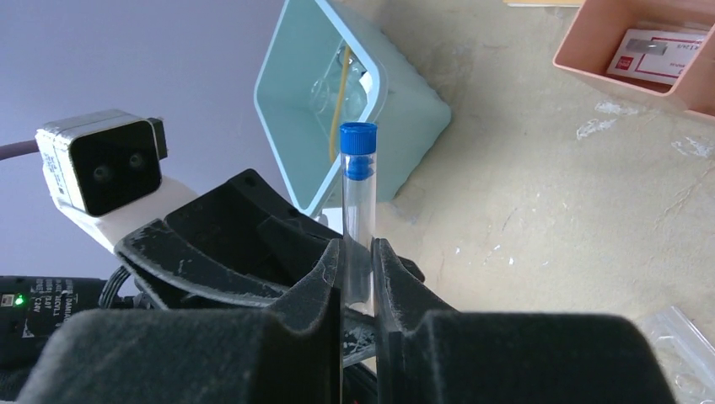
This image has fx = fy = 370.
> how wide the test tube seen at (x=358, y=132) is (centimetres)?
approx. 1.2 centimeters
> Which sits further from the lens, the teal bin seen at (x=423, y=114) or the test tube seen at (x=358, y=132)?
the teal bin
